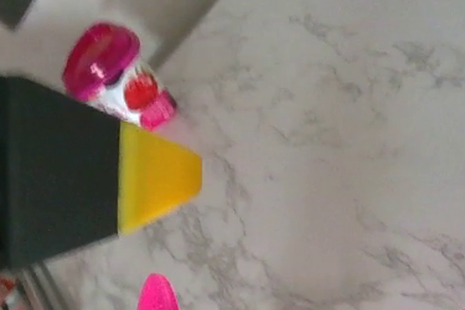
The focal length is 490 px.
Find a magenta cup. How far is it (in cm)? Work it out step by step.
Position in the image: (106, 73)
Edges: (72, 50), (170, 94)
Size in pixels = √((170 − 72)² + (94 − 50)²) = 107 px
True size ≈ 11.5 cm
Depth = focal length × true size ÷ size in pixels = 490 × 11.5 ÷ 107 = 52.7 cm
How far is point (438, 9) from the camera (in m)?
0.405
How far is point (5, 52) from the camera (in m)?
0.599
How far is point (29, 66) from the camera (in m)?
0.620
